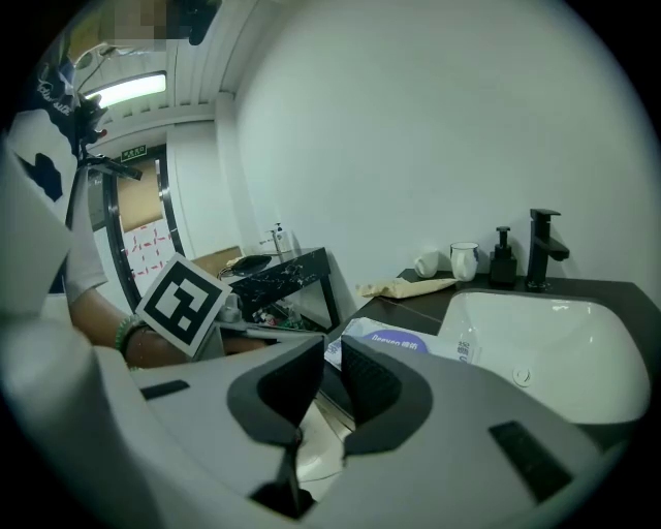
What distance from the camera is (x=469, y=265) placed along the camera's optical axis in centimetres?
31.1

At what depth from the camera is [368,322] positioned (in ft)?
0.870

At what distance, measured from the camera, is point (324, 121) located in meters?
0.552

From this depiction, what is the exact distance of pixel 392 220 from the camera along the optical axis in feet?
1.661

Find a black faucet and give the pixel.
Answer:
(544, 249)

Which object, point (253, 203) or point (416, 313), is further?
point (253, 203)

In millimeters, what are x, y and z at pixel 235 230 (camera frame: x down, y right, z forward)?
(-321, -1012, 1502)

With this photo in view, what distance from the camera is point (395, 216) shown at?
0.496 metres

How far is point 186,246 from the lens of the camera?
1.329 m

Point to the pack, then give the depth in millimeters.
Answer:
(398, 340), 203 millimeters

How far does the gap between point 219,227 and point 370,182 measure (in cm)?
171.6

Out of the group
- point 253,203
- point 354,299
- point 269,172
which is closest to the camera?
point 354,299

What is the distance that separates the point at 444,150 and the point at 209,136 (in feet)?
7.957

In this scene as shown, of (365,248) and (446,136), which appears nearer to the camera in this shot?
(446,136)

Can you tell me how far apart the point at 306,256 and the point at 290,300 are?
0.874m

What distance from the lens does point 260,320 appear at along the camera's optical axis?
1104mm

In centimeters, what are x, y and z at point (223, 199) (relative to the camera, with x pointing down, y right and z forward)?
(-70.1, -123.0, 151.8)

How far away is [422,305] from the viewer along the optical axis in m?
0.311

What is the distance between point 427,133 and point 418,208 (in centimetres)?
22.4
